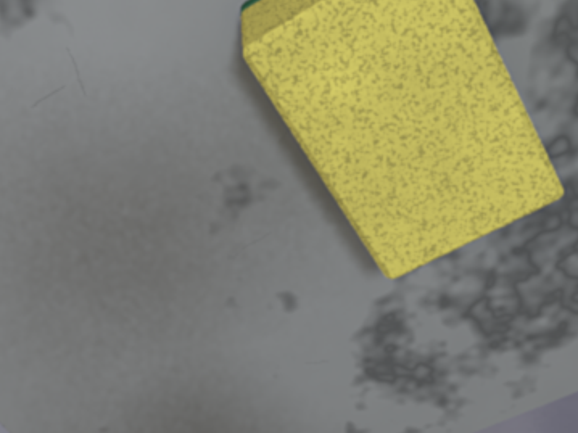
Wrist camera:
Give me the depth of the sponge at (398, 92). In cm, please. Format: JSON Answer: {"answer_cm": 27.1}
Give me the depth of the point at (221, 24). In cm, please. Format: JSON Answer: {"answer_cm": 29.8}
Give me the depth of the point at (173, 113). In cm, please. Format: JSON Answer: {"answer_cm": 31.2}
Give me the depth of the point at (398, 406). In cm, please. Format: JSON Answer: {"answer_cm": 38.9}
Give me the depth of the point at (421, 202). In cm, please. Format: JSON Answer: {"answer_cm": 29.1}
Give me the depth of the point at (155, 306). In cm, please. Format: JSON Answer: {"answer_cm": 35.4}
